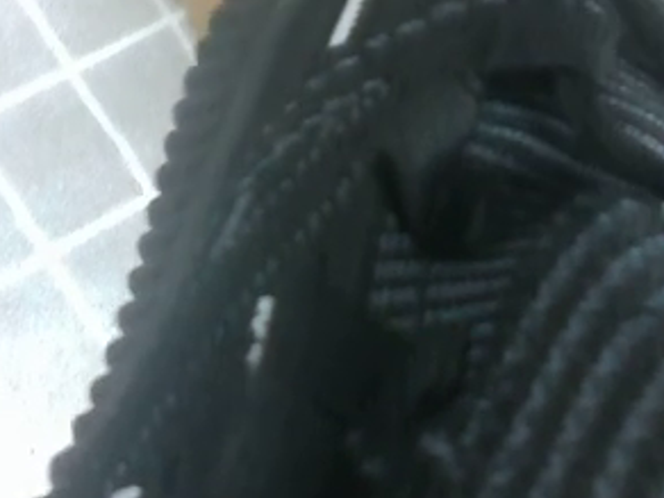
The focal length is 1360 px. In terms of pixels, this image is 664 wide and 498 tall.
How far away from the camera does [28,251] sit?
0.401 meters

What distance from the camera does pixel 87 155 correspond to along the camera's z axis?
0.417 meters

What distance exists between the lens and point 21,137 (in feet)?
1.352

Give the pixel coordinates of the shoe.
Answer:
(567, 258)

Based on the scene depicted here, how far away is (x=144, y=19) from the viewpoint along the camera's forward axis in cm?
44.0

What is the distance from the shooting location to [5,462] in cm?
37.8

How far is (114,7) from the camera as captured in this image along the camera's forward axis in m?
0.438

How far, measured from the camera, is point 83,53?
429 millimetres

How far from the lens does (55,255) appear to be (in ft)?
1.322
